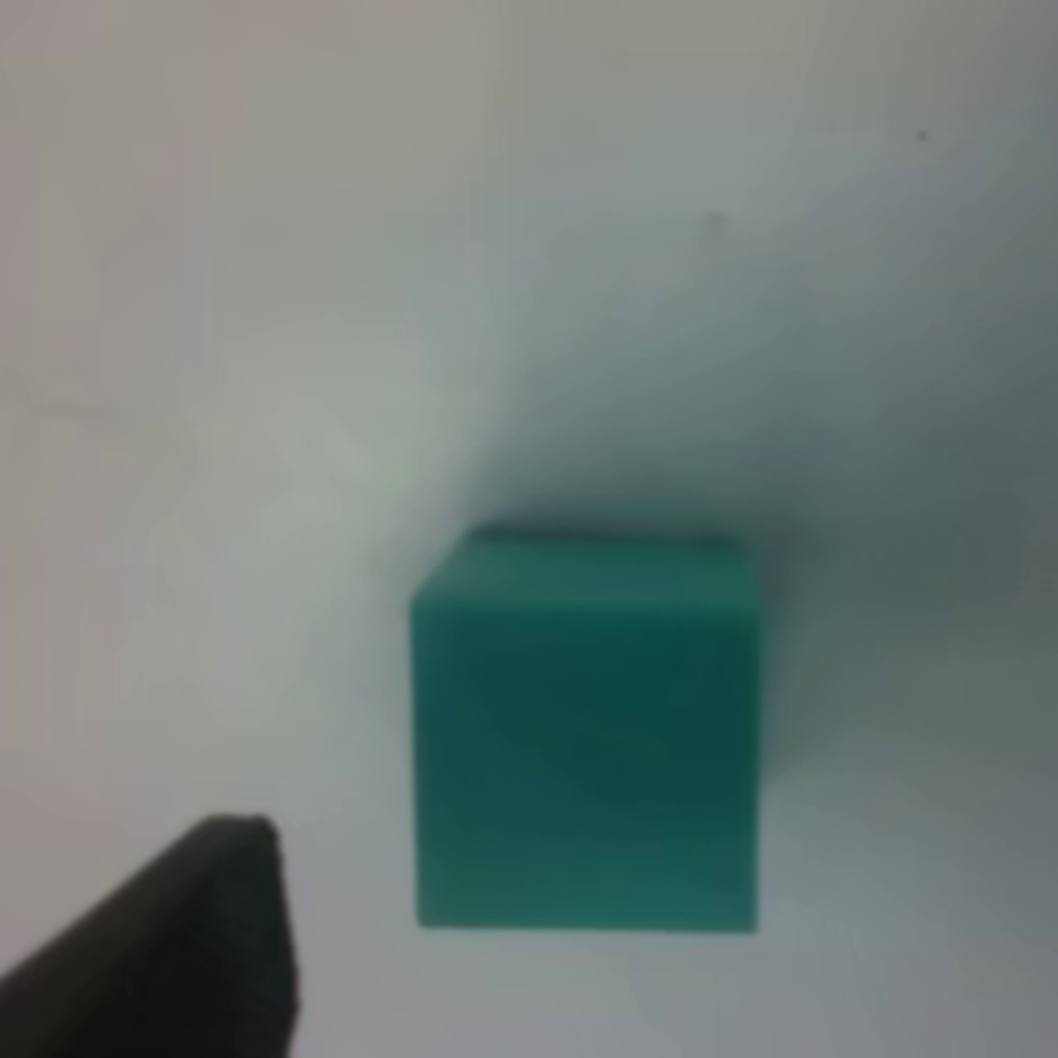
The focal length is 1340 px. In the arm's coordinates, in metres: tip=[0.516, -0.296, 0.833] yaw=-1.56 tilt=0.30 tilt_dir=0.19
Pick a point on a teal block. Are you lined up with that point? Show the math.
Teal block: at (589, 730)
Where the gripper would land: (698, 760)
Error right in the image ≈ -0.013 m
Error up in the image ≈ 0.003 m
Image right, in the arm's axes = (cos(yaw), sin(yaw)) = (cos(-1.56), sin(-1.56)) = (0.011, -1.000)
Image up, in the arm's axes = (-sin(yaw), cos(yaw)) = (1.000, 0.011)
Move = error right × image right + error up × image up = -0.013 × (0.011, -1.000) + 0.003 × (1.000, 0.011) = (0.003, 0.013) m
New position = tip + move = (0.516, -0.296) + (0.003, 0.013) = (0.519, -0.283) m
Distance to move = √(0.003² + 0.013²) = 0.013 m
Lined up (within 0.02 m)? 0.013 < 0.02, so yes
